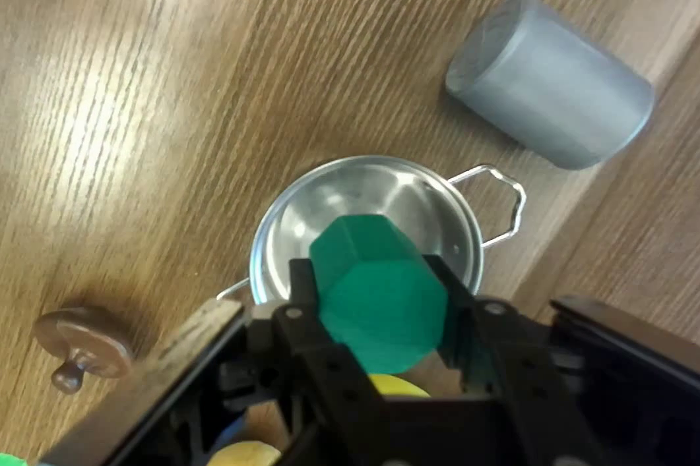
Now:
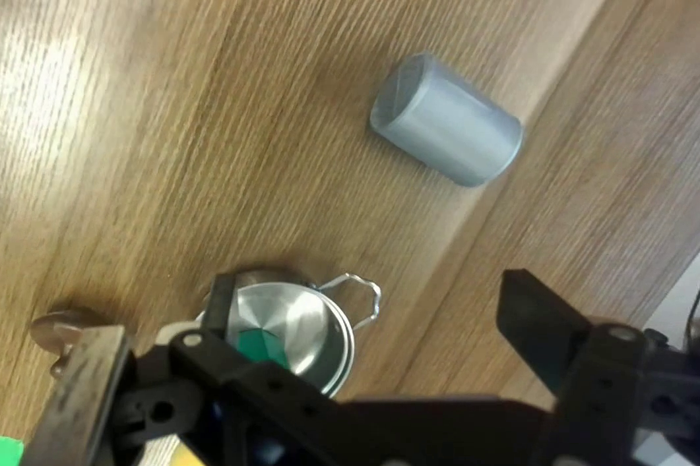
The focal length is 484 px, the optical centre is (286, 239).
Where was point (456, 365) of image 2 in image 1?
hidden
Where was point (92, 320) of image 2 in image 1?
[106, 321]
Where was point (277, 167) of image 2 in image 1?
[328, 145]
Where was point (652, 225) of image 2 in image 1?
out of view
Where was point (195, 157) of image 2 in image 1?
[231, 130]
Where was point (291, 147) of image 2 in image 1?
[346, 120]
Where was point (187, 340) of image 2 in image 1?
on the gripper
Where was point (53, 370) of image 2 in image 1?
[54, 378]
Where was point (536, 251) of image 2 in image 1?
[658, 262]
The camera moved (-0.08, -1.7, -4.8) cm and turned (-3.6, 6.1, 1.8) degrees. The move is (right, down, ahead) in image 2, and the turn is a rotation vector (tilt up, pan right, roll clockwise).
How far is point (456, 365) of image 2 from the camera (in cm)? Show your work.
Match in image 1: hidden, so can't triangulate
Depth ≈ 33.9 cm
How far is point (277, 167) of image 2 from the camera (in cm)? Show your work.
Match in image 1: (328, 145)
Lens distortion: small
Corrected for the turn = (328, 145) rotated by (3.6, -6.1, -1.8) degrees = (273, 113)
Shift in y = 113 - 167 = -54 px
Pixels from centre = 113 - 239 = -126 px
Depth = (focal length * move down - pixels from centre * move ahead) / shift = (484 * (-1.7) - (-126) * (-4.8)) / (-54) = (-822.8 - 604.8) / (-54) = -1427.6 / (-54) = 26.4 cm
